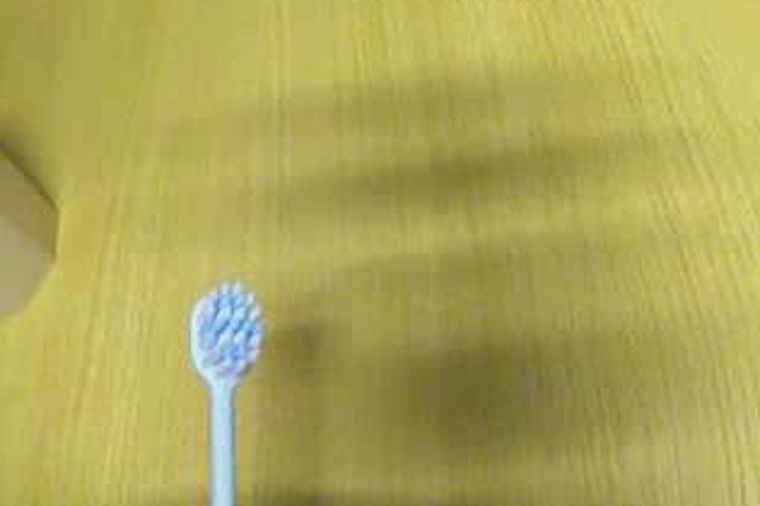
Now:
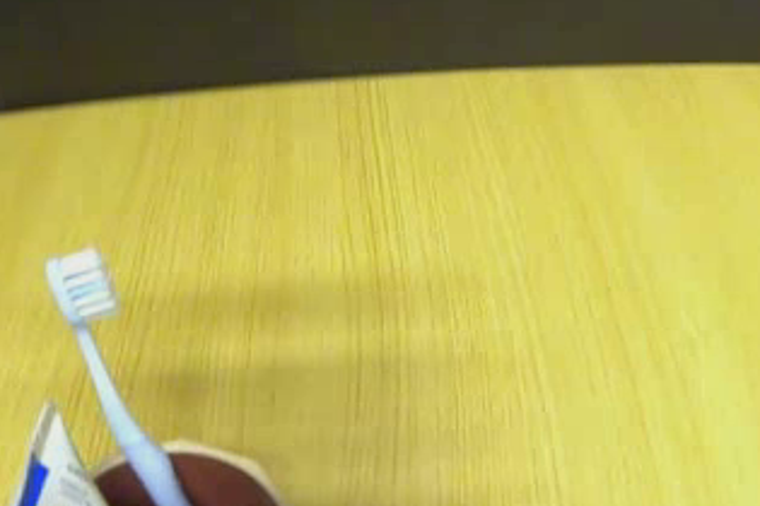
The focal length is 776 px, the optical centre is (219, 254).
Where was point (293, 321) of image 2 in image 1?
[66, 28]
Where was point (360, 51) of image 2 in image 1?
out of view
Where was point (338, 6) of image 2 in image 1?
out of view
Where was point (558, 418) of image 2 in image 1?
[274, 67]
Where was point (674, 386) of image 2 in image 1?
[404, 27]
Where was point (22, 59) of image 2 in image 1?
out of view
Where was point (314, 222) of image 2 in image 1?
out of view
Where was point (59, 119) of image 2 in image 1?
out of view
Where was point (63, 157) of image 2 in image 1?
out of view
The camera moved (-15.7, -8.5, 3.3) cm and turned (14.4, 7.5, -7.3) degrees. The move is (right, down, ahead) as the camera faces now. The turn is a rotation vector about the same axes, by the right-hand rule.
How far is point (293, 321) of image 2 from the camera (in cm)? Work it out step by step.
In image 1: (66, 28)
Lens distortion: too large to triangulate
Depth: about 36.9 cm
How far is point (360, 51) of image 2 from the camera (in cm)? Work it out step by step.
In image 1: out of view, so can't triangulate
Depth: about 47.0 cm
